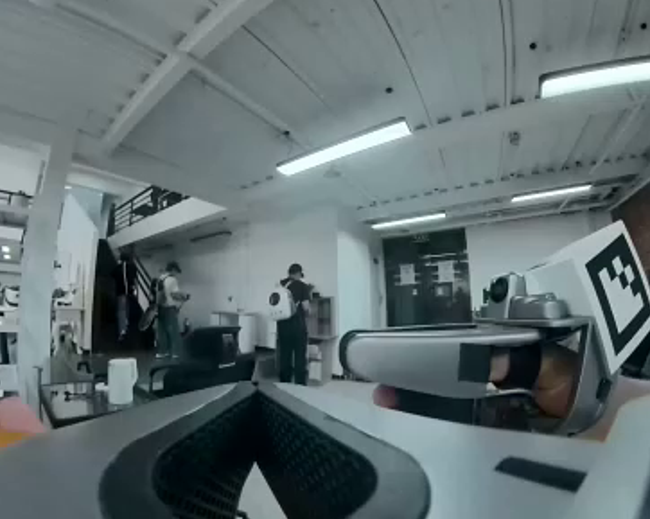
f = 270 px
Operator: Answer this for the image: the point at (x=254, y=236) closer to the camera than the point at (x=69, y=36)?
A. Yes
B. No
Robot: B.
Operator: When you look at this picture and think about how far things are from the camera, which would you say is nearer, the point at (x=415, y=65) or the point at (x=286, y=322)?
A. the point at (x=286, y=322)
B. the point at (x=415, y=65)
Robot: B.
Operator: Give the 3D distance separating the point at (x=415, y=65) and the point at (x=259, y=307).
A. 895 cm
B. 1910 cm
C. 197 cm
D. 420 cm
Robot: D.
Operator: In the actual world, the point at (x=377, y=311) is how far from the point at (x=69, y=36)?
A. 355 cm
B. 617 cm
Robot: B.
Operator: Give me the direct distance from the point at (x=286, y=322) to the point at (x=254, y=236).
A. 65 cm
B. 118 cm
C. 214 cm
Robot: C.
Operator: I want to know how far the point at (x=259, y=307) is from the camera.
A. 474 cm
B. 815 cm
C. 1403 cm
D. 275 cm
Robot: A.
